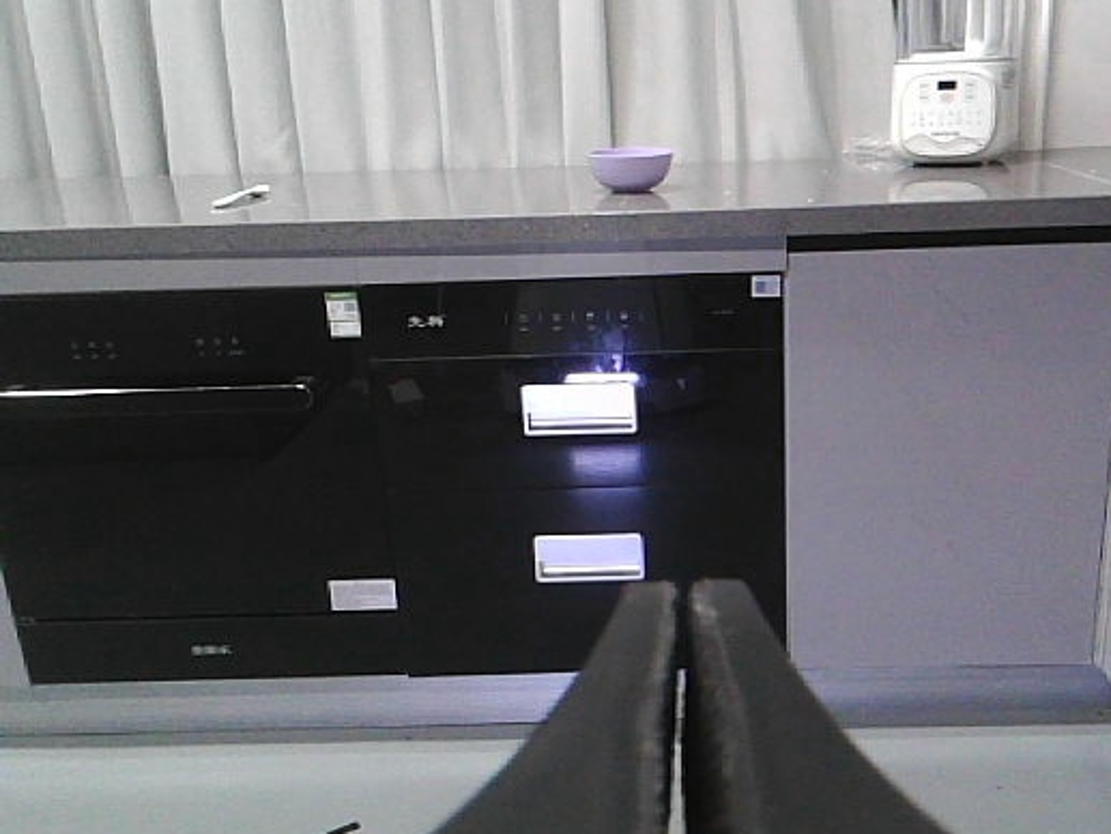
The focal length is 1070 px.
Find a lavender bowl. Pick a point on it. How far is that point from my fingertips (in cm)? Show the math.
Where the fingertips would meet: pixel (685, 666), depth ≈ 12.0 cm
Lavender bowl: pixel (628, 168), depth ≈ 155.1 cm
Forward = object depth − fingertip depth = 155.1 − 12.0 = 143.1 cm
Right of the fingertips ≈ -8.2 cm
Down from the fingertips ≈ -36.7 cm
Straight-line distance = √(forward² + right² + down²) = √(143.1² + (-8.2)² + (-36.7)²) = 148.0 cm
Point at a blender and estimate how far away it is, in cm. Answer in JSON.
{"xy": [957, 52], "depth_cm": 176.4}
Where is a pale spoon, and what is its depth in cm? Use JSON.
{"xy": [239, 198], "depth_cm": 166.5}
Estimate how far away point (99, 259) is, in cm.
145.2
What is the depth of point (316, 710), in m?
1.701
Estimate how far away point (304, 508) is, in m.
1.572
